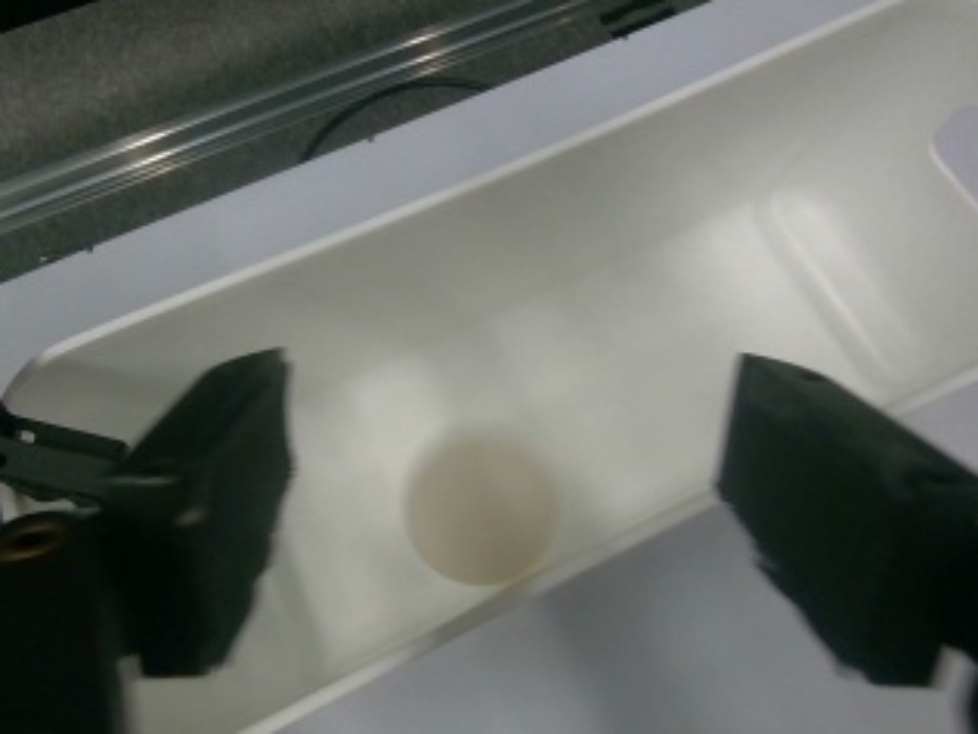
Q: Let me know whether the pale round disc exceeds 2.3 centimeters in width.
A: Yep.
Q: How far back from the lens is the pale round disc (cm)? Leave out the unit.
A: 23.4
